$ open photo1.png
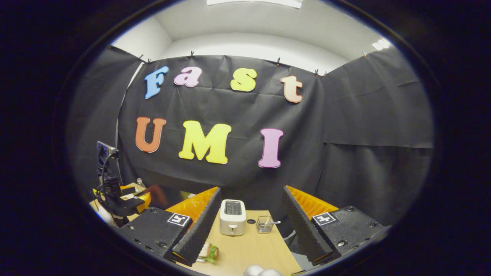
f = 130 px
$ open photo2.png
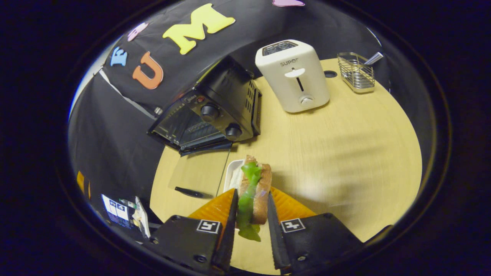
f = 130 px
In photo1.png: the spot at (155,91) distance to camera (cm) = 74
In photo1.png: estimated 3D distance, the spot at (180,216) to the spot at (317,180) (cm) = 103
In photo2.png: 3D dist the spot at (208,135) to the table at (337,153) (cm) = 34
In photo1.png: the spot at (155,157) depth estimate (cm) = 74
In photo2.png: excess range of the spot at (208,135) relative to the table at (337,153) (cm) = 19
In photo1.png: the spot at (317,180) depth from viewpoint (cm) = 83
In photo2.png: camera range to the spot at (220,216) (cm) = 8
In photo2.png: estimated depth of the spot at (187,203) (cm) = 33
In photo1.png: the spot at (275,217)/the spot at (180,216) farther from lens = spot at (275,217)
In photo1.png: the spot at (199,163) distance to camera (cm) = 79
